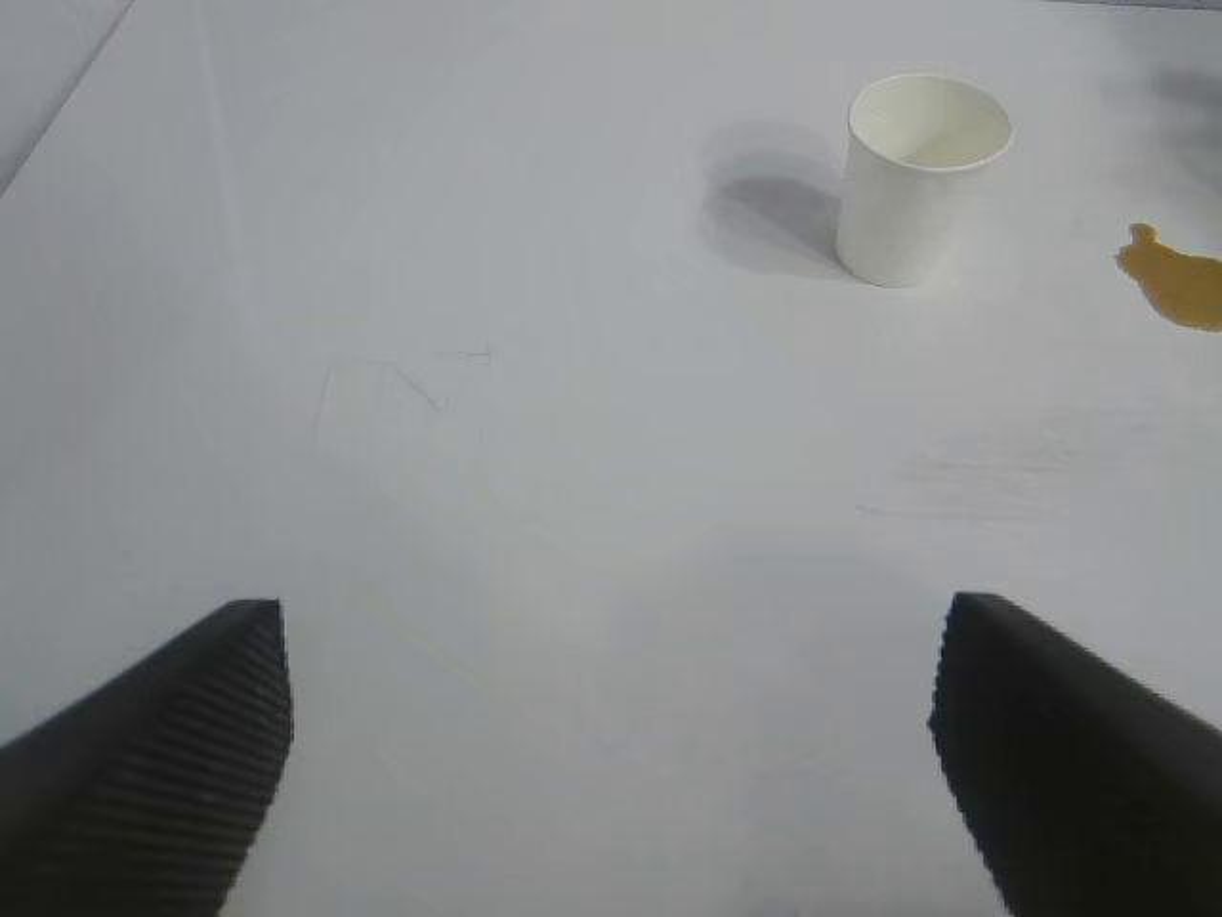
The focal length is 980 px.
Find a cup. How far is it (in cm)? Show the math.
Location: (927, 132)
Opposite edges: (850, 142), (967, 211)
Size in the image = √((967 - 850)² + (211 - 142)²) = 136 px
Real size ≈ 6.4 cm
Depth = focal length · real size / size in the image = 980 · 6.4 / 136 = 46.1 cm
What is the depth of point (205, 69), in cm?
60.4
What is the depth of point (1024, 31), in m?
0.65
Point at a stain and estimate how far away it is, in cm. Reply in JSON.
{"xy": [1180, 285], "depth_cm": 51.4}
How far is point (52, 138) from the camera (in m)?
0.56
